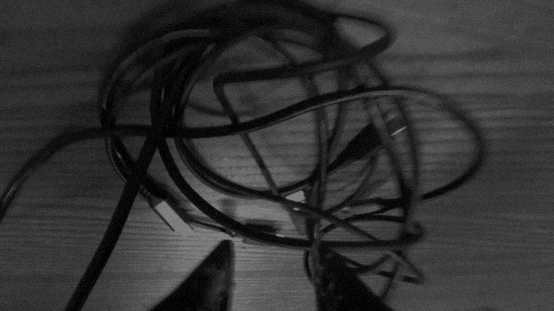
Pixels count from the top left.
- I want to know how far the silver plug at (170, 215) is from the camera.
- 167 millimetres
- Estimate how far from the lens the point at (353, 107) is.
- 150 millimetres
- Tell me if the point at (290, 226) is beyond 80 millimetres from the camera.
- Yes
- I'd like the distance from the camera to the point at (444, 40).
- 136 millimetres
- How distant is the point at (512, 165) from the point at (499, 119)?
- 50 millimetres
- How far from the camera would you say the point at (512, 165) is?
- 197 millimetres
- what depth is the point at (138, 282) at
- 212 millimetres
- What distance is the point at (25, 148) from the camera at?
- 136 millimetres
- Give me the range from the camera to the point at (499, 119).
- 171 millimetres
